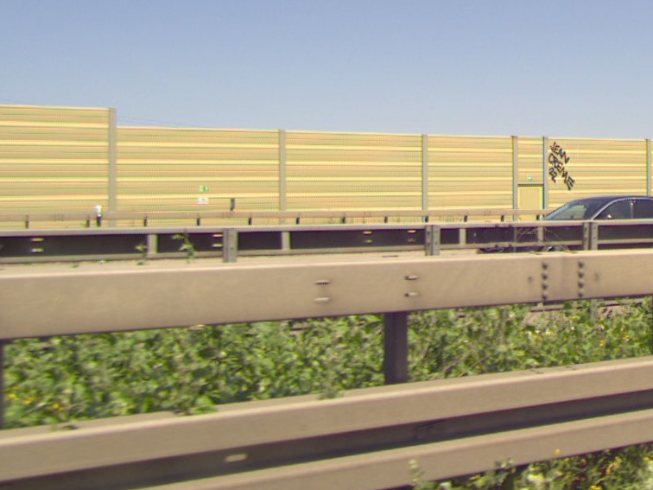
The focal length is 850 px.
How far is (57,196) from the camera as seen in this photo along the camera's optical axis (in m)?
26.4

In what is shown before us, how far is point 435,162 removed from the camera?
2994 cm

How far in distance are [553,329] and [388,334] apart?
1.15 m

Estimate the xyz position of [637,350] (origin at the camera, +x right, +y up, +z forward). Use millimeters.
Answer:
(1392, -466, 3688)

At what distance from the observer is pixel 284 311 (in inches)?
118

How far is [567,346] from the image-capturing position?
13.0ft

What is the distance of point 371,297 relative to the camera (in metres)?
3.08

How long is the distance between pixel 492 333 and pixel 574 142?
29.2m

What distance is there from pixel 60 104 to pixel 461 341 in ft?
78.3

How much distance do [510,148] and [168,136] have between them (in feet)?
39.3

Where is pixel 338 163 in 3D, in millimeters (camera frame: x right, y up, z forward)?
(450, 2600, 28808)

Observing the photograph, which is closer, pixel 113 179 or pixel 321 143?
pixel 113 179

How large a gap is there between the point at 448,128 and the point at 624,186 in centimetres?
820

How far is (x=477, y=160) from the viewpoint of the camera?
1196 inches

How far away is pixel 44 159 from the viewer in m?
26.2

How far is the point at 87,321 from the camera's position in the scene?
283 cm

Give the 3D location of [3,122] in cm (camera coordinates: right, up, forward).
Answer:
(-868, 333, 2582)

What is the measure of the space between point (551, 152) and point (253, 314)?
29.9 m

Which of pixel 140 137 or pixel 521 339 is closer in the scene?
pixel 521 339

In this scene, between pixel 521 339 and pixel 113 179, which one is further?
pixel 113 179

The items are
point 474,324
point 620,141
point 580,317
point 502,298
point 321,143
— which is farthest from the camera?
point 620,141

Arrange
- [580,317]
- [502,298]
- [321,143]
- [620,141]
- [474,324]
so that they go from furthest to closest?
[620,141] → [321,143] → [580,317] → [474,324] → [502,298]

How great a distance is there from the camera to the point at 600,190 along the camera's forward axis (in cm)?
3229
